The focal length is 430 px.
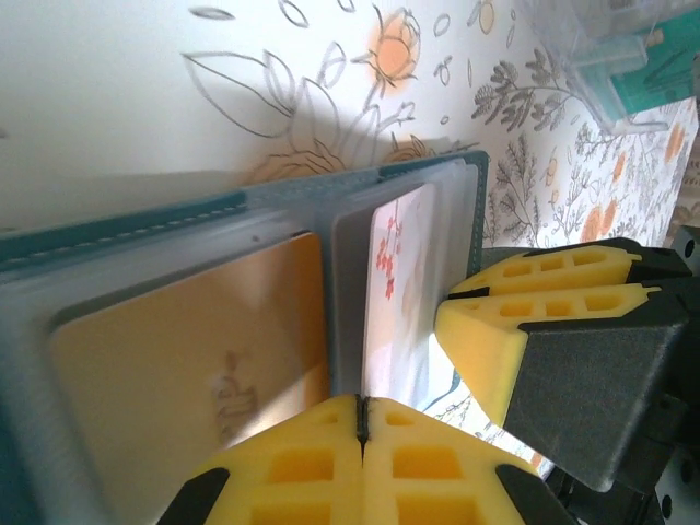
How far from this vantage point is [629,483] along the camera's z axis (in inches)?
4.87

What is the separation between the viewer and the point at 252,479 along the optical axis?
6.1 cm

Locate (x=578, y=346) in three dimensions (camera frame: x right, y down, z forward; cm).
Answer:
(5.9, 2.2, 11.1)

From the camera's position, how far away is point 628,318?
0.355 feet

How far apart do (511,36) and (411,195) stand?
0.284ft

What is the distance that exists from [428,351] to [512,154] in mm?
91

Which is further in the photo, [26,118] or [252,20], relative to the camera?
[252,20]

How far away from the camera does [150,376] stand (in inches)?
2.82

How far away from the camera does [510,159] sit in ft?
0.59

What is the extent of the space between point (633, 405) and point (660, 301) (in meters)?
0.03

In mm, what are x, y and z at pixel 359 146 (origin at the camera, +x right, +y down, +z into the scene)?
(1, -31, 114)

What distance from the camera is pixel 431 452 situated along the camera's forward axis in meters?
0.07

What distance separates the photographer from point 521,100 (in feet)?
0.56

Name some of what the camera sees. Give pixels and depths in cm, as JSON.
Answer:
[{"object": "orange card", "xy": [186, 350], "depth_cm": 7.6}]

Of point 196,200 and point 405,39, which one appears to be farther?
point 405,39

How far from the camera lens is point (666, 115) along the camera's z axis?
36.2 centimetres

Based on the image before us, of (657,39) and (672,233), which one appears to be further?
(672,233)

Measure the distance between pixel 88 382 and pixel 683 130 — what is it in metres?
0.56
